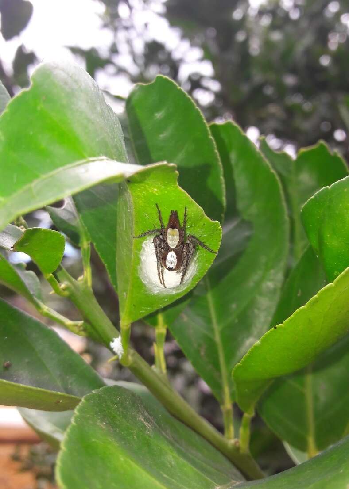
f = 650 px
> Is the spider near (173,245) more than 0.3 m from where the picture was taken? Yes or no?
No.
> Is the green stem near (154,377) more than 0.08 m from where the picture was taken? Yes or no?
Yes.
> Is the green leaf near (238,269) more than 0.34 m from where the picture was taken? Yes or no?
No.
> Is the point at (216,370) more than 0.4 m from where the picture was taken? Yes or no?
No.
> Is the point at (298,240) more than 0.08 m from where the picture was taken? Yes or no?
Yes.
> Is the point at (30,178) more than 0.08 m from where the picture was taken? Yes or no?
Yes.
